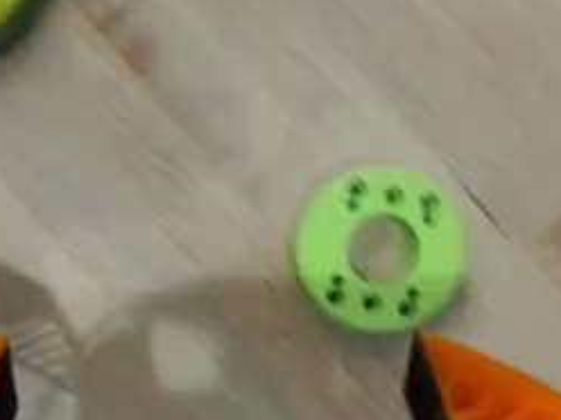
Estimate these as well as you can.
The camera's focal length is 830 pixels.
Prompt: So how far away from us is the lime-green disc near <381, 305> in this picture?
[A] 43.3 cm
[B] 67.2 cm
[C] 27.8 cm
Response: A

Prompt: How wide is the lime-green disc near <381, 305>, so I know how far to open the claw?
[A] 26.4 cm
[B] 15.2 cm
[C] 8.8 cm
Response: C

